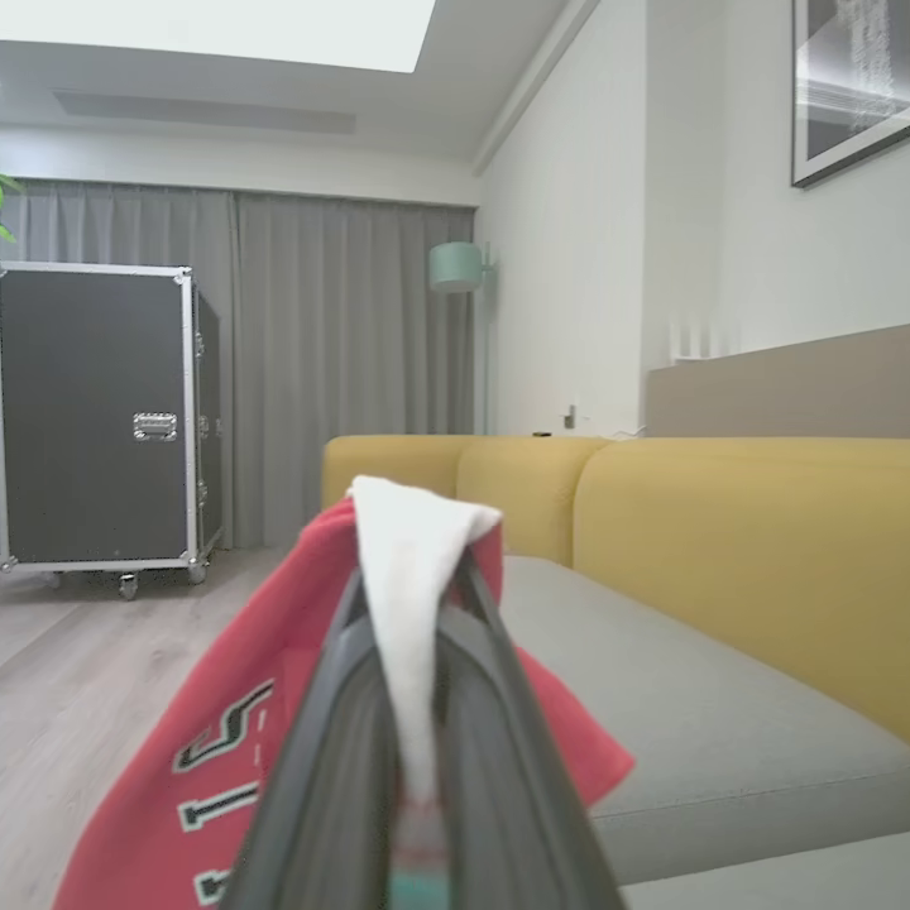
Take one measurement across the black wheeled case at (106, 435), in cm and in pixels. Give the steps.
True span ≈ 115.7 cm
Endpoints: (103, 264), (110, 573)
Span in pixels = √((110 − 103)² + (573 − 264)²) = 309 px
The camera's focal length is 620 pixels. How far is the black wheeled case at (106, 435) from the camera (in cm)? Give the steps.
Distance = focal length × true span ÷ span in pixels = 620 × 115.7 ÷ 309 = 232.1 cm
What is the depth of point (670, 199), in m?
1.869
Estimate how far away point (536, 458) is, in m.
1.932
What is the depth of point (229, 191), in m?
3.341
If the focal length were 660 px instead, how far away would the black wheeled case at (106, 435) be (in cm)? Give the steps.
Distance = focal length × true span ÷ span in pixels = 660 × 115.7 ÷ 309 = 247.1 cm
